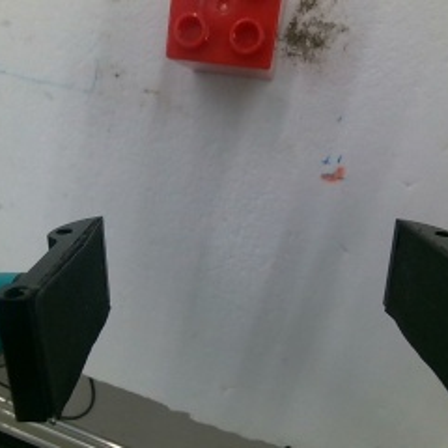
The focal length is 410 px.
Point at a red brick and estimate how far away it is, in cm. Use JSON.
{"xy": [224, 34], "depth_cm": 11.4}
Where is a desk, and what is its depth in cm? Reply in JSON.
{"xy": [204, 187], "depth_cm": 16.7}
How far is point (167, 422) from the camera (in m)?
0.199
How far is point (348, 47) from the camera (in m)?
0.145
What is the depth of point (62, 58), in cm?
16.5
